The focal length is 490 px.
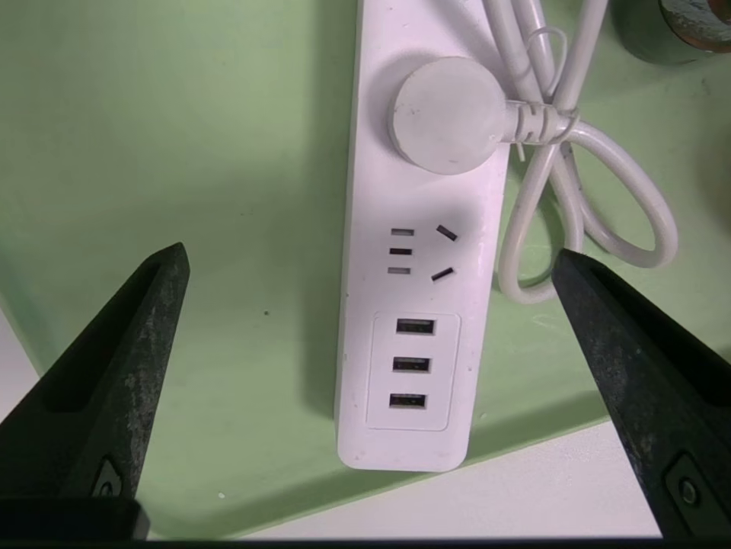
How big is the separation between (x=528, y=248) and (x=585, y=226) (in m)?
0.02

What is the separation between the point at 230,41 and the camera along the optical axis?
167 millimetres

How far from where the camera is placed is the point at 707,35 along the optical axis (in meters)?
0.14

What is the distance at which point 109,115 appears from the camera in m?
0.17

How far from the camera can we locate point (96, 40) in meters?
0.16

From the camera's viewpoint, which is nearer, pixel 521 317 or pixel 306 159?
pixel 306 159

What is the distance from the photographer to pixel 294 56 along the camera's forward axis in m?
0.17

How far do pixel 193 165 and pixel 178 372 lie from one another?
0.274 ft

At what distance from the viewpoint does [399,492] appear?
8.75 inches

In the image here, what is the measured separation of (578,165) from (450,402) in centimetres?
10.0

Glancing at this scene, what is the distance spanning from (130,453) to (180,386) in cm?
12.3

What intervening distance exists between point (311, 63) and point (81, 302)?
0.13 meters

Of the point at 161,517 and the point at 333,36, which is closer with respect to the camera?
the point at 333,36

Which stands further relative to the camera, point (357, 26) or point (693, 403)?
point (357, 26)

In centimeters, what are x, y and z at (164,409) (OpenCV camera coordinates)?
(-8.5, 5.7, 20.0)

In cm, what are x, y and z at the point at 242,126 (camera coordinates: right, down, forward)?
(-4.5, -5.3, 17.5)

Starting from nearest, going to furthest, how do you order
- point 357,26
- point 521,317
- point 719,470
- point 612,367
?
1. point 719,470
2. point 612,367
3. point 357,26
4. point 521,317

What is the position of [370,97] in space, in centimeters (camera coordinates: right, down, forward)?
(0.1, -5.2, 14.7)

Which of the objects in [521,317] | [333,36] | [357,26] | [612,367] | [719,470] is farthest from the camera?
[521,317]

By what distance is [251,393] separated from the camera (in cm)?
20.1

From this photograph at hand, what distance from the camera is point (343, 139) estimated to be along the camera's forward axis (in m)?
0.18

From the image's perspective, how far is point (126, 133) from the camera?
0.562ft

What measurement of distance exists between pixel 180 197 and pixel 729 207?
0.21 m
